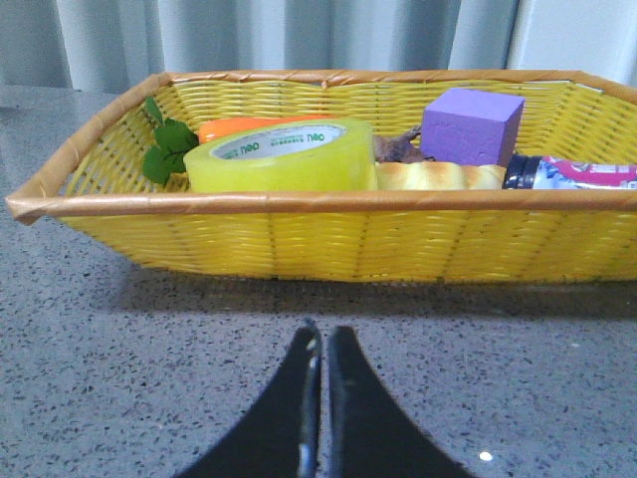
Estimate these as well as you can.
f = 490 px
Input: Looking at the gripper, is the yellow basket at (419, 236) off to its left or its right?
Output: right
Input: pointing at the tape: required horizontal and vertical move
Output: 0.1 in to the left; 0.7 in up
Input: Can you tell me the distance from the gripper's fingers to the purple block?
Output: approximately 11.2 in
Input: How much approach distance remains between the fingertips and the tape?
Output: approximately 5.9 in
